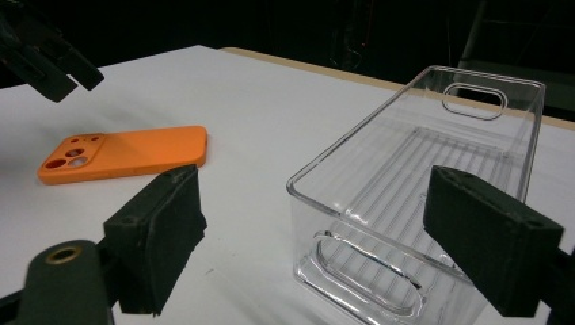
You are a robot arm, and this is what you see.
- what depth is pixel (x=30, y=103) at
Use inches. Number only.
= 16.7
- what depth is pixel (x=144, y=22) at
Use inches. Number only.
= 42.9
- what depth is pixel (x=168, y=157) at
Use inches. Number only.
= 11.2
- what depth is pixel (x=388, y=259) at
Use inches. Number only.
= 4.8
- what depth is pixel (x=251, y=289) at
Use inches. Number only.
= 7.2
- what depth is pixel (x=484, y=30) at
Use inches. Number only.
= 57.1
- Pixel (x=522, y=283) is less than 1 inch from camera, true?
= no
